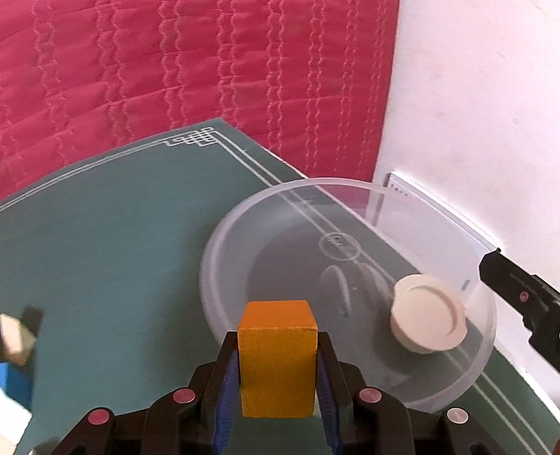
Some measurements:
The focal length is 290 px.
- distance from camera to the red quilt at pixel (136, 49)? [inches]
- It's 14.3 in away.
- distance from camera to the green worktop at pixel (88, 263)? [inches]
- It's 9.2 in away.
- distance from camera to the white round lid at pixel (428, 320)? [inches]
- It's 7.2 in away.
- distance from camera to point (91, 117)? [inches]
- It's 15.0 in away.
- distance from camera to point (363, 78)? [inches]
- It's 25.5 in away.
- distance from camera to point (347, 280)? [inches]
- It's 9.1 in away.
- Range to point (450, 448)? [inches]
- Close to 1.8 in.
- distance from camera to point (80, 266)? [inches]
- It's roughly 9.1 in from the lens.
